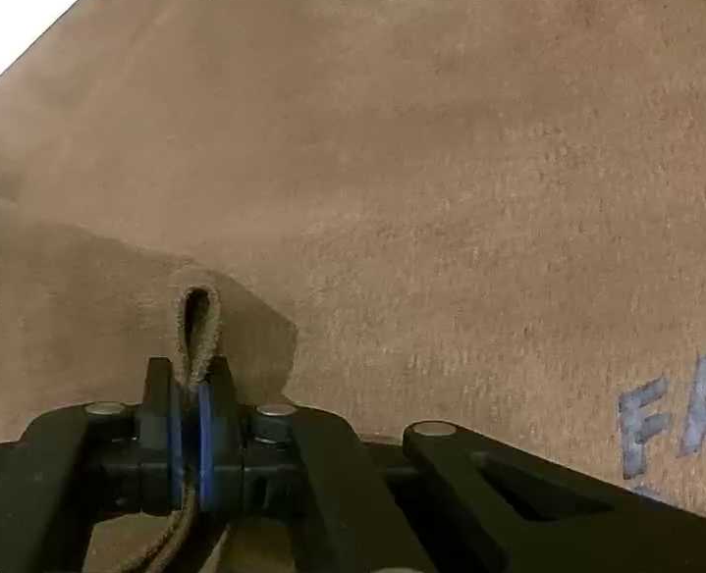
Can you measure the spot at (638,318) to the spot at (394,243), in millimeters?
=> 54 millimeters.
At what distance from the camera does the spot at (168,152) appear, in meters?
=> 0.193 meters.
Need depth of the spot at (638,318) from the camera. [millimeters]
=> 124 millimeters.
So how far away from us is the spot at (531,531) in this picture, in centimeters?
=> 6.9 centimeters.
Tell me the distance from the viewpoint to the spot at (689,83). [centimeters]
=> 12.4 centimeters.
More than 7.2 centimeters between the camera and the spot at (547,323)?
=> Yep.
